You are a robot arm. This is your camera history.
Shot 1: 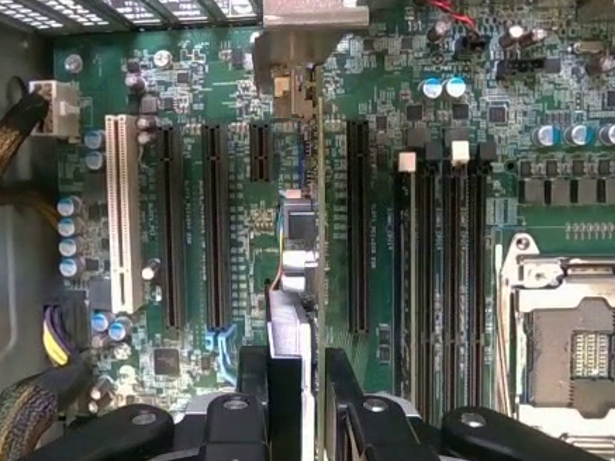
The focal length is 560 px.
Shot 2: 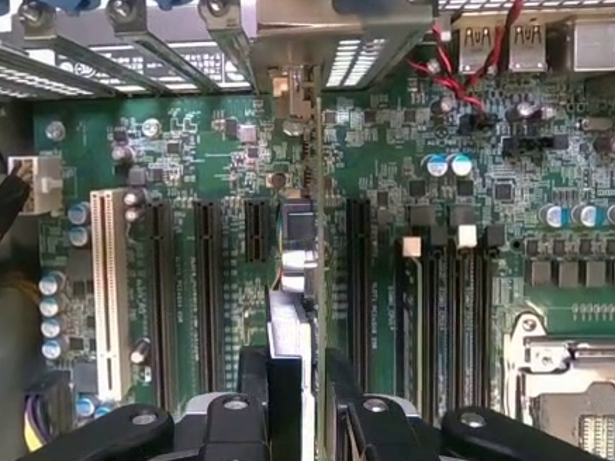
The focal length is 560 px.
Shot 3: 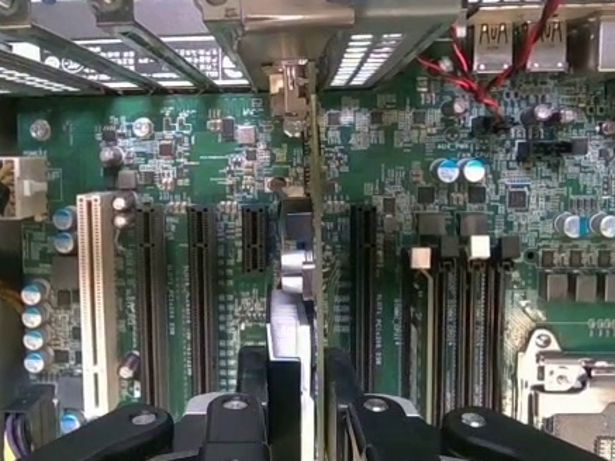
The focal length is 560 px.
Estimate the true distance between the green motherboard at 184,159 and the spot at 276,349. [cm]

9.2 centimetres

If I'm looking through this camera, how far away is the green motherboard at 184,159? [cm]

20.8 centimetres

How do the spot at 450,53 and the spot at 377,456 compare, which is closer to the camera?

The spot at 377,456

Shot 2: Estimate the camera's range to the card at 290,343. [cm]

15.4 centimetres

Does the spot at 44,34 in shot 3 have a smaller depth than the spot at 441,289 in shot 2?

Yes

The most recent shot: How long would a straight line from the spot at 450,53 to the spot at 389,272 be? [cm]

8.2 centimetres

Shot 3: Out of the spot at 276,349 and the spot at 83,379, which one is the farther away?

The spot at 83,379

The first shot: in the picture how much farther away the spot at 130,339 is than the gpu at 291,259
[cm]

8.8 centimetres

